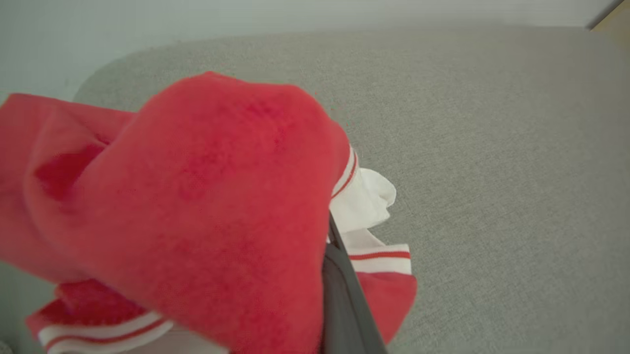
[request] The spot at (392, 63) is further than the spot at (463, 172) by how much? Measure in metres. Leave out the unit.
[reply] 0.059
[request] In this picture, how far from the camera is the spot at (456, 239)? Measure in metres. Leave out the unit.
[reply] 0.176
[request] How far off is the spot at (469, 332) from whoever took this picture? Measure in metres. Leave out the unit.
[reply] 0.151
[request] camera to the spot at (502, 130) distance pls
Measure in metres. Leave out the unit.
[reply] 0.233
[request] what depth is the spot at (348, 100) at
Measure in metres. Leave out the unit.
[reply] 0.222
